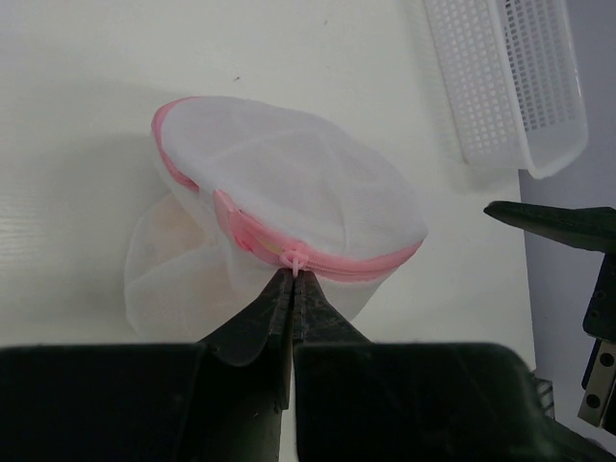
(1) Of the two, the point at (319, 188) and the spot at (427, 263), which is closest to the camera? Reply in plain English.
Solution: Of the point at (319, 188) and the spot at (427, 263), the shallower in depth is the point at (319, 188).
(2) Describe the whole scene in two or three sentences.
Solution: A dark gripper reaches in from the bottom of the view toward a white, sheer-looking fabric item with pink trim. The item rests on a plain pale surface, and part of a white perforated plastic basket is visible at the upper right.
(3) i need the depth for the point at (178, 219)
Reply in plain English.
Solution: From where the picture was taken, the point at (178, 219) is about 291 mm away.
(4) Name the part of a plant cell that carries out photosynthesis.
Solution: The chloroplast
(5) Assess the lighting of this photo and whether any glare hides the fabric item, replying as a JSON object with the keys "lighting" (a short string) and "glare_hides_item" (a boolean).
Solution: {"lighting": "dim and soft", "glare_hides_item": false}
